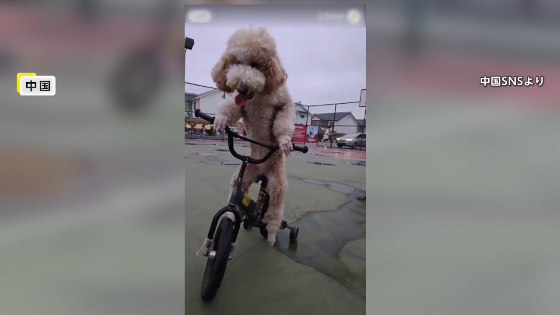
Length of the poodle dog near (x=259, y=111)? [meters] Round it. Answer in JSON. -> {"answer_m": 0.82}
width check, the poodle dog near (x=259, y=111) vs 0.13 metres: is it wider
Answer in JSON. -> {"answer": true}
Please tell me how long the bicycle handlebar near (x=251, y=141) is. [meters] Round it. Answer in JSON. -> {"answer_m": 0.44}
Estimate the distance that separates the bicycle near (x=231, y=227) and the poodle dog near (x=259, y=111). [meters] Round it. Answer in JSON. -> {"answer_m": 0.46}
